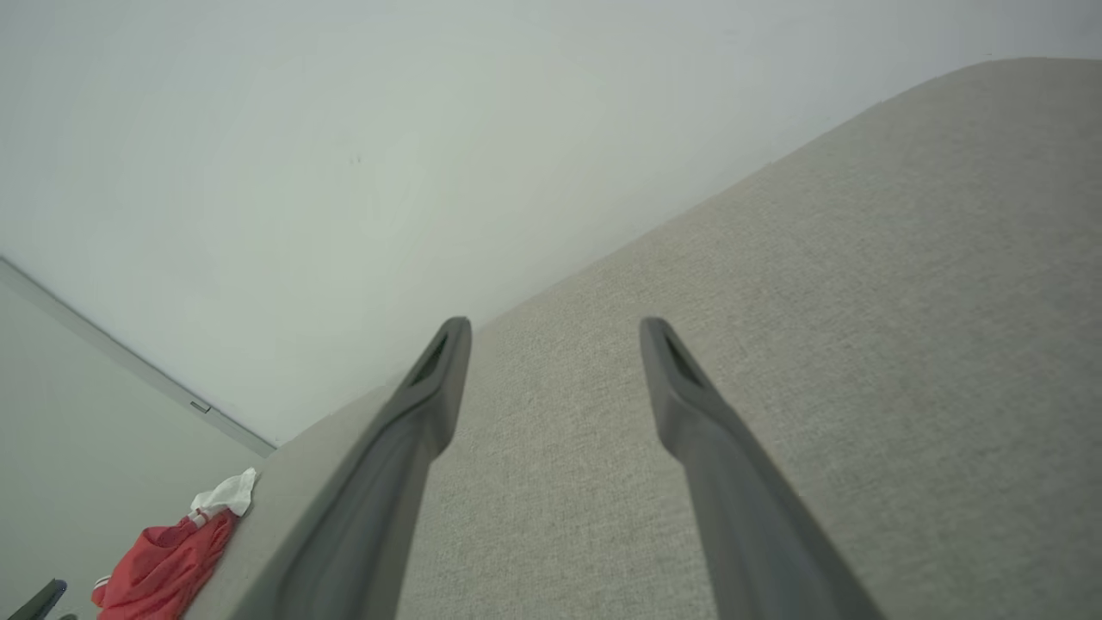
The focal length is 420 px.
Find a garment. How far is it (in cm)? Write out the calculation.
Location: (169, 560)
Opposite edges: (137, 540), (196, 592)
Size in pixels = √((196 − 137)² + (592 − 540)²) = 79 px
Physical size ≈ 8.3 cm
Distance from the camera = focal length × physical size / size in pixels = 420 × 8.3 / 79 = 44.1 cm
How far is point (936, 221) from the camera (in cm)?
24.2
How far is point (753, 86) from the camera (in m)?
0.524
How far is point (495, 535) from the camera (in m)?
0.259
